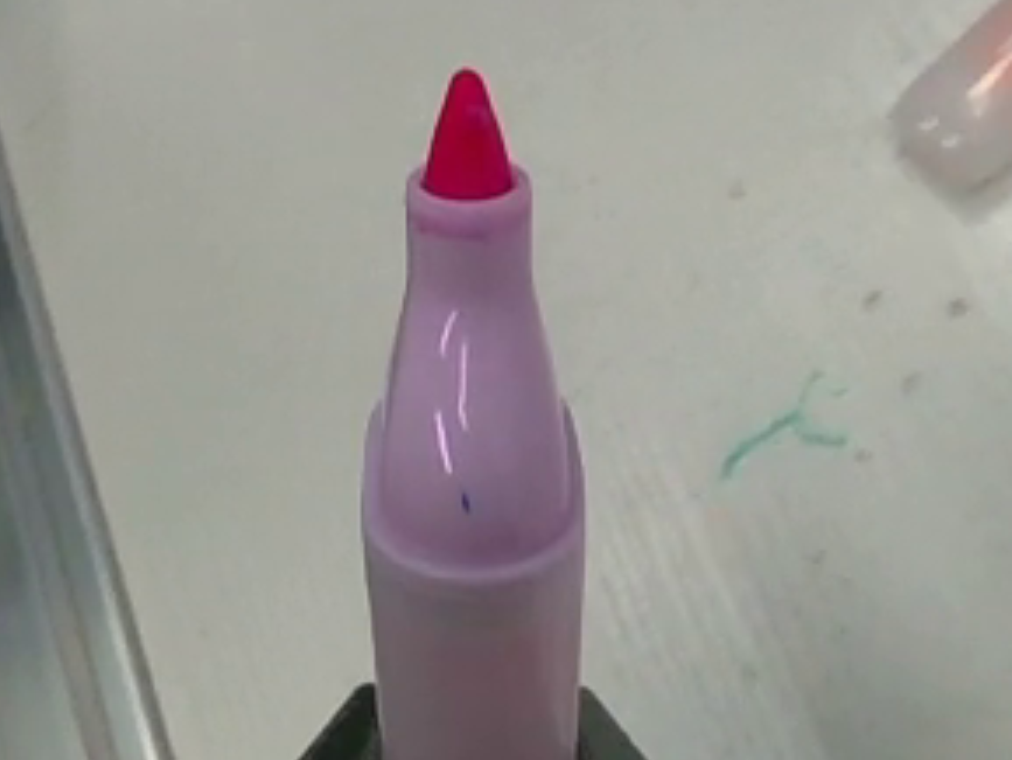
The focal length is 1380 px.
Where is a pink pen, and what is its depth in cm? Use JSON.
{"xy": [474, 485], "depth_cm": 8.3}
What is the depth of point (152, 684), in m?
0.308
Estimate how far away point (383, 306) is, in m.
0.305
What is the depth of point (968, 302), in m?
0.250
